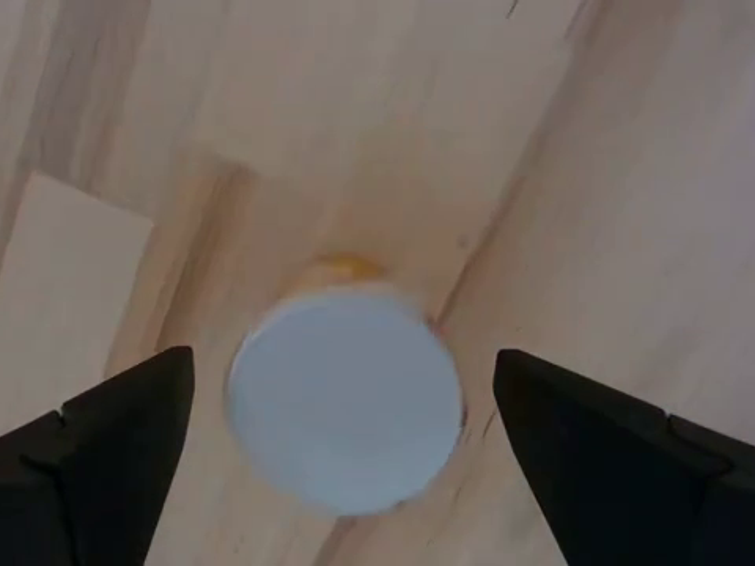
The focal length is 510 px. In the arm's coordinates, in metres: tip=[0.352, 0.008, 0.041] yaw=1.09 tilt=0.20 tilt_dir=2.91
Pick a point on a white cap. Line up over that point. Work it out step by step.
White cap: at (345, 398)
Where the gripper would land: (352, 375)
Gap right in the image: about -0.001 m
Gap up in the image: about 0.000 m
Image right, in the arm's axes = (cos(yaw), sin(yaw)) = (cos(1.09), sin(1.09)) = (0.462, 0.887)
Image up, in the arm's axes = (-sin(yaw), cos(yaw)) = (-0.887, 0.462)
Move = gap right * image right + gap up * image up = -0.001 * (0.462, 0.887) + 0.000 * (-0.887, 0.462) = (0.000, -0.001) m
Target = tip + move = (0.352, 0.008) + (0.000, -0.001) = (0.352, 0.007) m
Length of the move = sqrt(0.000^2 + (-0.001)^2) = 0.001 m
Lined up already (within 0.02 m)? 0.001 < 0.02, so yes
